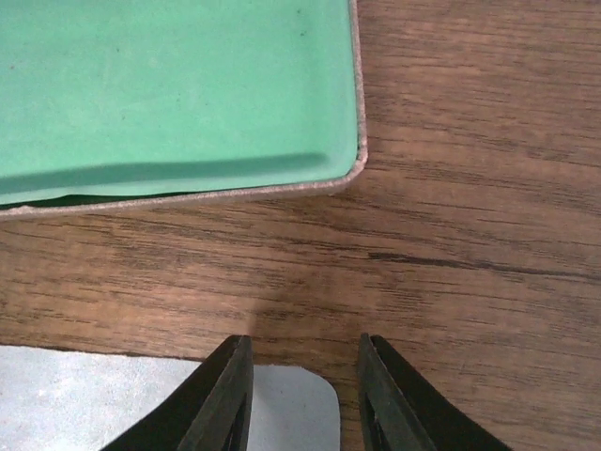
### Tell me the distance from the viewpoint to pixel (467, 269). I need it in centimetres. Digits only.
9.8

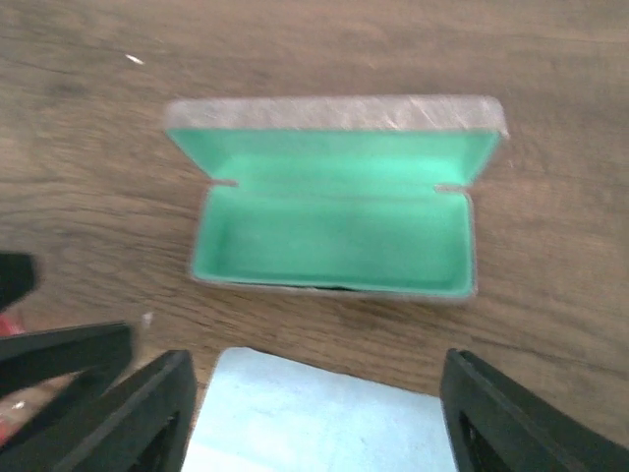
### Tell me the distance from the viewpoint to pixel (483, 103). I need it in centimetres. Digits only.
16.3

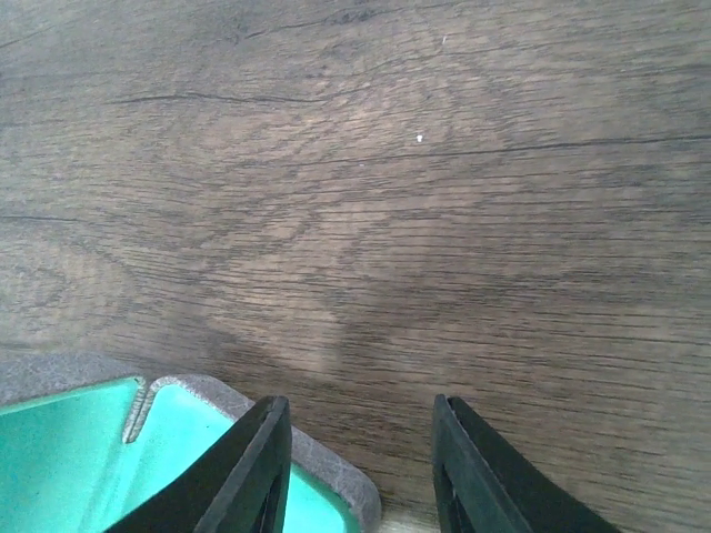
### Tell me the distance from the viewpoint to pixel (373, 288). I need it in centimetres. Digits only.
11.3

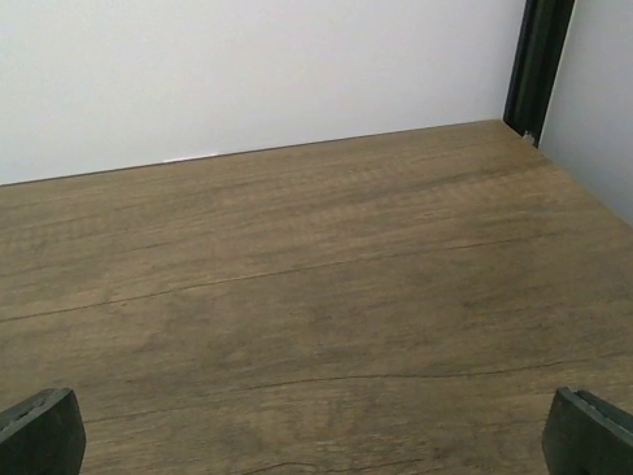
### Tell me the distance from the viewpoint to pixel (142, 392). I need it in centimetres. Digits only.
24.5

